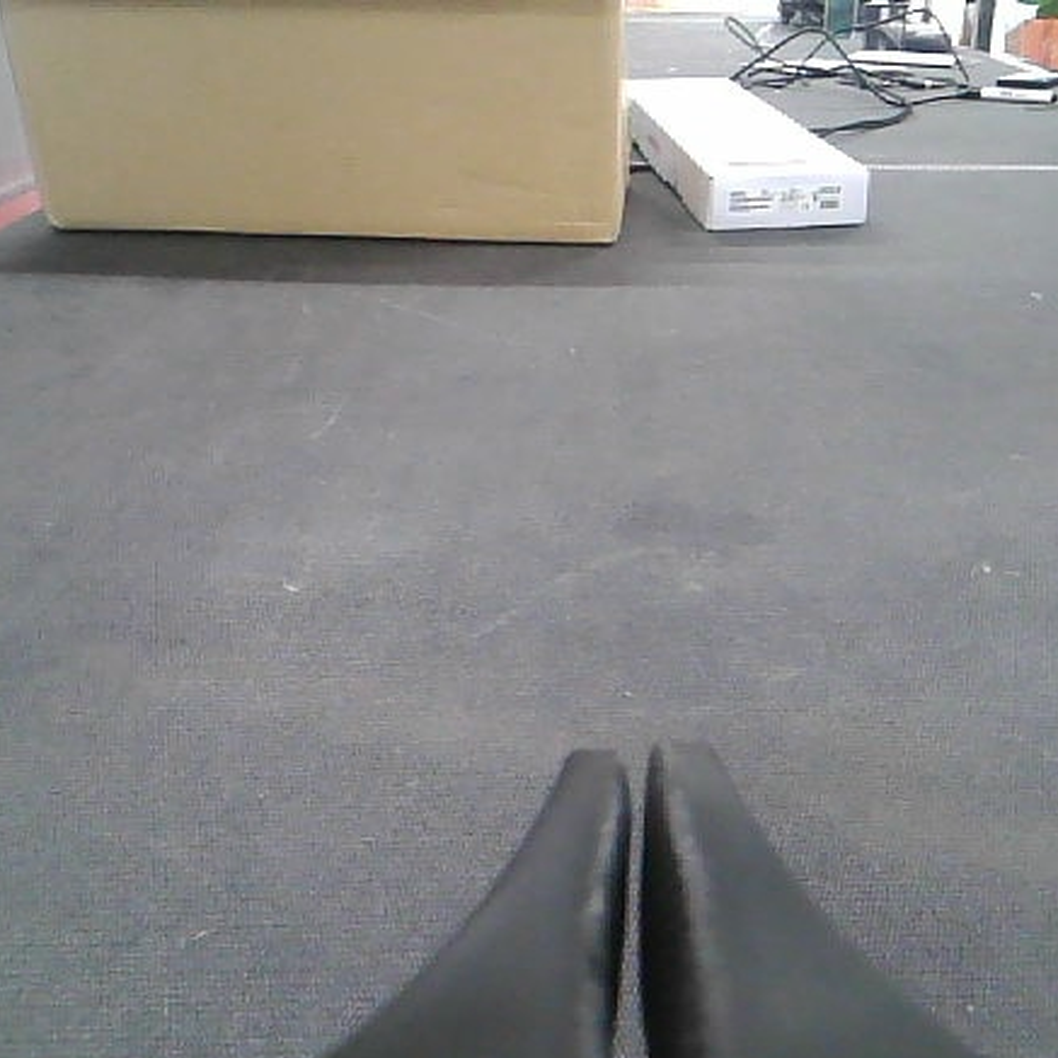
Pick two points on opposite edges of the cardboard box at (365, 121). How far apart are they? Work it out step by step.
True size ≈ 44.8 cm
Edges: (27, 121), (621, 121)
Size in pixels = 621 - 27 = 594 px
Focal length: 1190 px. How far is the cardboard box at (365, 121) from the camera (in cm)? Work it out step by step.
Distance from the camera = focal length · true size / size in pixels = 1190 · 44.8 / 594 = 89.8 cm
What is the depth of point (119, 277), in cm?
85.8
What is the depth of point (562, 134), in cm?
91.7
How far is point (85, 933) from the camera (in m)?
0.314
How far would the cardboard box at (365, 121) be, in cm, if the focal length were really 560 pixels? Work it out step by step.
Distance from the camera = focal length · true size / size in pixels = 560 · 44.8 / 594 = 42.2 cm
